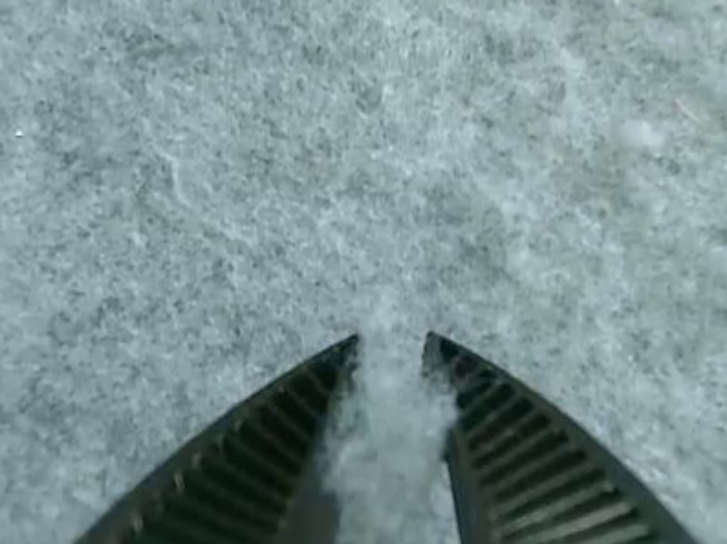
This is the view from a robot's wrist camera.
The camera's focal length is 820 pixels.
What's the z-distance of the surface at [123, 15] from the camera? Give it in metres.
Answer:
I'd estimate 0.136m.
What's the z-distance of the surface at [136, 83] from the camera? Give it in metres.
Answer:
I'd estimate 0.136m.
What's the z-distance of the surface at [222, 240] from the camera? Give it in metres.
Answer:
I'd estimate 0.134m.
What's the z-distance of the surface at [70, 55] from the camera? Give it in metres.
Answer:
I'd estimate 0.137m.
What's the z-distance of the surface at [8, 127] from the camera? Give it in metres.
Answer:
I'd estimate 0.137m.
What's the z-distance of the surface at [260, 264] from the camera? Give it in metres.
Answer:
I'd estimate 0.133m.
